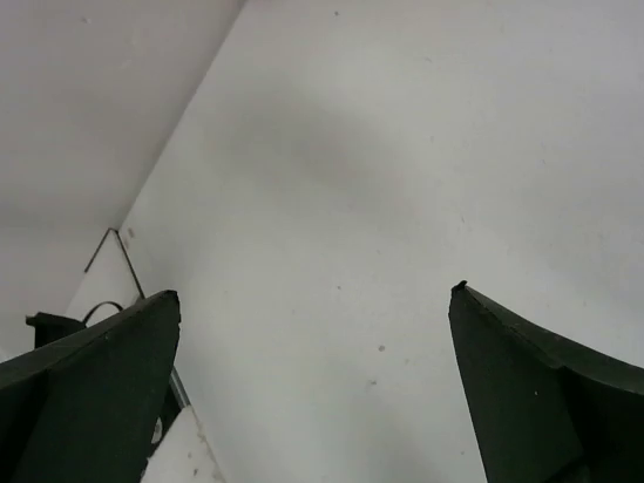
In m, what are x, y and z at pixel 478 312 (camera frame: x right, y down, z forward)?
(0.041, 0.018, 0.120)

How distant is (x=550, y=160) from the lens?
0.995 feet

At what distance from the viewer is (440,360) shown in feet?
1.043

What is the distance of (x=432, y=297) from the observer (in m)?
0.336

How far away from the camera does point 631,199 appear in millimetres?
264

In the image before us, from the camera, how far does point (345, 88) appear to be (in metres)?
0.471

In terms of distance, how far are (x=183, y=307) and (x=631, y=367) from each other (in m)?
0.538

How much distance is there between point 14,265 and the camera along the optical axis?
28.84 inches

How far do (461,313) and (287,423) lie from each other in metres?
0.304

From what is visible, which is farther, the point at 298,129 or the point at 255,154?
the point at 255,154

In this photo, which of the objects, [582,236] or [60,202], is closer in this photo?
[582,236]

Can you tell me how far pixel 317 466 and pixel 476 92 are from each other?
32.0 cm

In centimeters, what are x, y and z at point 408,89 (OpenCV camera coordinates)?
(7.7, -13.5, 41.0)

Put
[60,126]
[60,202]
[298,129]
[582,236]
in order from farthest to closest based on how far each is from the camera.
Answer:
[60,202] → [60,126] → [298,129] → [582,236]

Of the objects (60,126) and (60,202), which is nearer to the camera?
(60,126)

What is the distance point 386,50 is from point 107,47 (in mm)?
419

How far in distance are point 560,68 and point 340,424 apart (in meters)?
0.307

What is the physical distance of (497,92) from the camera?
34.6 centimetres

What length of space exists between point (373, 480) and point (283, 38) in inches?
19.92

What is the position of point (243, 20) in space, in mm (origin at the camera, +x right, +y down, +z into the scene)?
(-115, -324, 674)

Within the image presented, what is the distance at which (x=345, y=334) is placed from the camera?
0.383 metres

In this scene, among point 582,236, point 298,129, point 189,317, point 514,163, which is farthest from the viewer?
point 189,317

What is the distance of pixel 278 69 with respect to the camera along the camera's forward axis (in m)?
0.570
